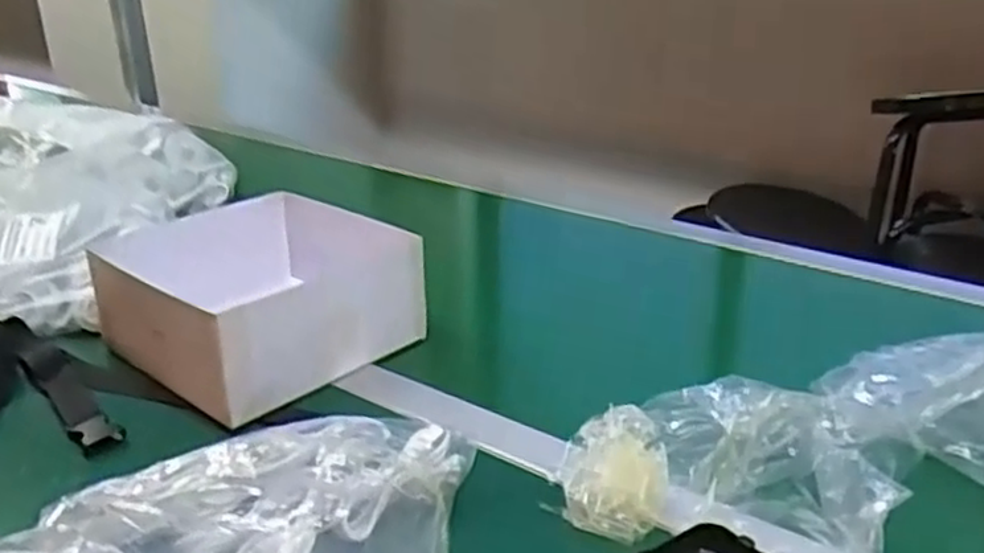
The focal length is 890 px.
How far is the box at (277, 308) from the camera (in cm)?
75.5
